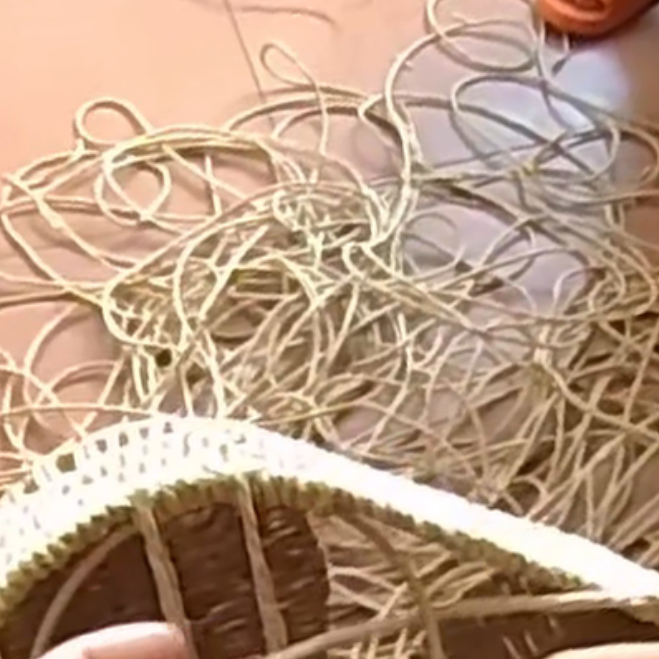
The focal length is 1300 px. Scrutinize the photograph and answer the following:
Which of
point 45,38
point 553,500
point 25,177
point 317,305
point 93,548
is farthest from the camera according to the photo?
point 45,38

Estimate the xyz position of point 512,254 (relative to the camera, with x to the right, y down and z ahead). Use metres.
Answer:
(0.164, -0.067, 1.162)

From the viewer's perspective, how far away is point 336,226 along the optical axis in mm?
1169

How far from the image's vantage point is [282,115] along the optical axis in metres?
1.28

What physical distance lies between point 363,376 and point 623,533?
0.25 meters

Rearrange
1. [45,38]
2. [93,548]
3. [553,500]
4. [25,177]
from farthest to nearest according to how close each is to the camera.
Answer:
[45,38]
[25,177]
[553,500]
[93,548]

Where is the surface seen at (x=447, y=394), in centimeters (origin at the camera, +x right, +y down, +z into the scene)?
(9.2, 5.1, 100.1)

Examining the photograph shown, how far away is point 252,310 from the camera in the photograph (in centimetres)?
111.0

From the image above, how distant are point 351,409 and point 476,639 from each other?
0.56m

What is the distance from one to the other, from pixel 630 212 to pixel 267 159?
341 mm

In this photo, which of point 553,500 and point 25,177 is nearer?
point 553,500

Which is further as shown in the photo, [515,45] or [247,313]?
[515,45]

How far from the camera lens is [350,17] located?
1363mm

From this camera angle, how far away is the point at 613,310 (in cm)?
107.9

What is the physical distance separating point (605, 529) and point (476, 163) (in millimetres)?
412

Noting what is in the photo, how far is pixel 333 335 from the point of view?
1.07 meters

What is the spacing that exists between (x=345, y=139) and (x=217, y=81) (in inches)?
6.09

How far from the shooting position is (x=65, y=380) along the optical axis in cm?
109.1

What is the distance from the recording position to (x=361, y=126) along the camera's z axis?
1.26 m

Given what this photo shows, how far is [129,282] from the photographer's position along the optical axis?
1.14 m

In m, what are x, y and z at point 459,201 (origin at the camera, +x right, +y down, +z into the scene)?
(0.120, -0.118, 1.204)

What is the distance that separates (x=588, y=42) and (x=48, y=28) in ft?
1.81
